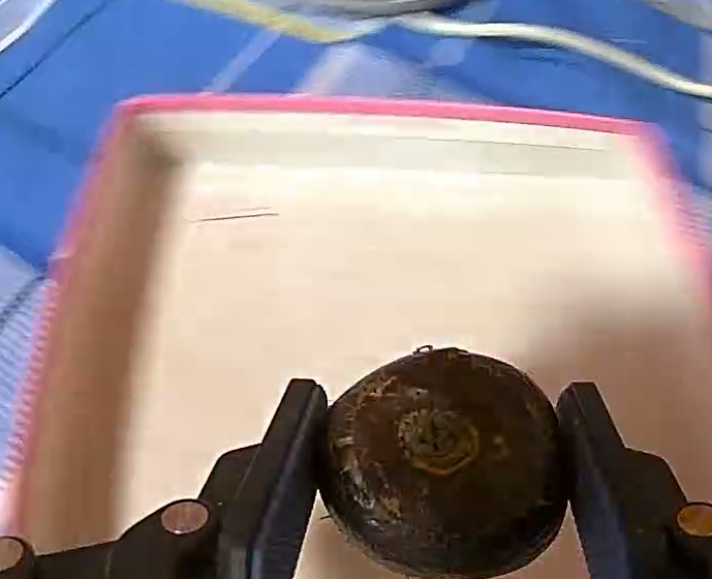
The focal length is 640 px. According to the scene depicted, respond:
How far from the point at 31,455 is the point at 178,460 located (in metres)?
0.041

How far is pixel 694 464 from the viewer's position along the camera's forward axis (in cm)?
16.3

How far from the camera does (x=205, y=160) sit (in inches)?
8.55

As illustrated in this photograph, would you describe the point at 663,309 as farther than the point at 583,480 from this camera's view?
Yes

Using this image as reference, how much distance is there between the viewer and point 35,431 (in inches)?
5.40

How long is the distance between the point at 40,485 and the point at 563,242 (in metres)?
0.178

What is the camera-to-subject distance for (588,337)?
0.190 m

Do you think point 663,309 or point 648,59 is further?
point 648,59

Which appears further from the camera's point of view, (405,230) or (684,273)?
(405,230)

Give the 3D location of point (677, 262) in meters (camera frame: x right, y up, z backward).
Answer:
(0.102, 0.007, -0.184)

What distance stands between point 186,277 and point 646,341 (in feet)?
0.485

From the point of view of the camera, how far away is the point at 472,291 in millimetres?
198

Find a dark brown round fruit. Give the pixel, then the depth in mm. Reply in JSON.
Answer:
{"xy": [445, 478], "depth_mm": 91}

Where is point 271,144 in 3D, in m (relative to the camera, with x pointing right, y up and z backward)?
(-0.030, 0.049, -0.212)

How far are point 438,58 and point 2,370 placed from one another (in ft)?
0.705

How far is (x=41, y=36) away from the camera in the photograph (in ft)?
0.887

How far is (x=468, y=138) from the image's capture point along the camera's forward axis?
209mm

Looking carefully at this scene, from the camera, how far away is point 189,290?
193 millimetres
